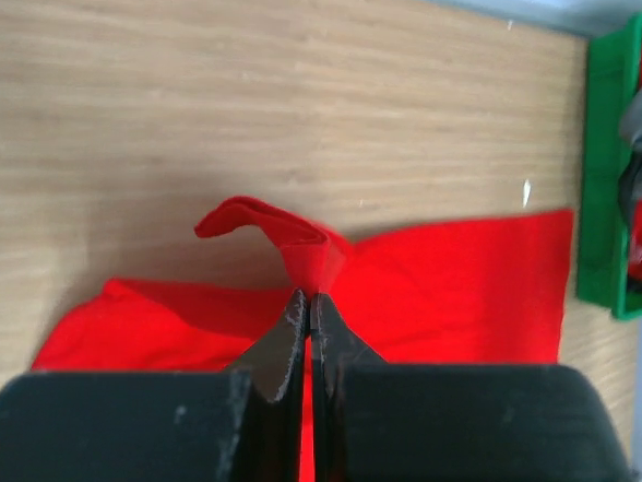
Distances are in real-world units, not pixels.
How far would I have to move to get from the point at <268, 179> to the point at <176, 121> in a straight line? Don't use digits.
eight centimetres

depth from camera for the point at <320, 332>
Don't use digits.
ten centimetres

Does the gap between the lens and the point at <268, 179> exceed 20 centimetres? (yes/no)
yes

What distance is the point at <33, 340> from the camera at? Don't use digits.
twenty-seven centimetres

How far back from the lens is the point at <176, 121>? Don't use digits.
thirty centimetres

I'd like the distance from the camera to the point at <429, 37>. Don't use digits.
forty-one centimetres

